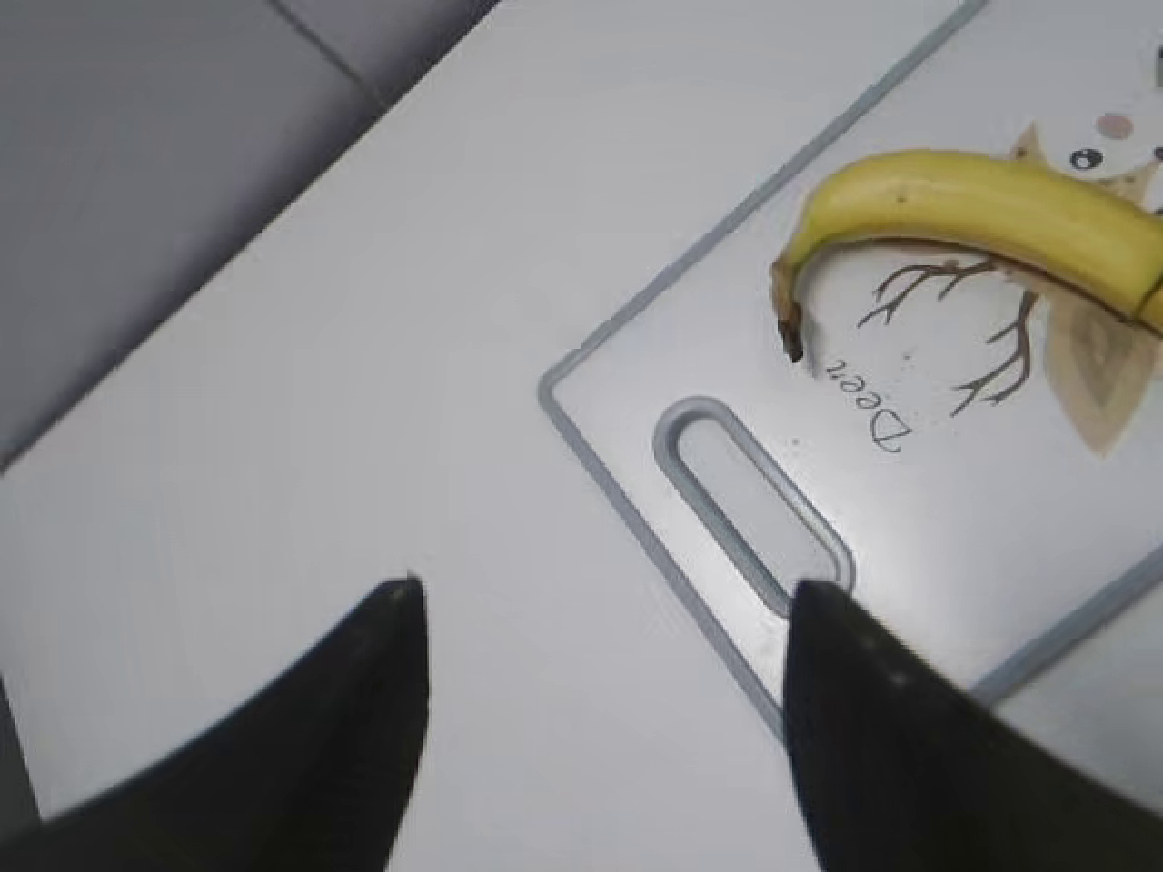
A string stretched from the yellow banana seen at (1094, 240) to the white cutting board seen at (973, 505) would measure 10.4 centimeters.
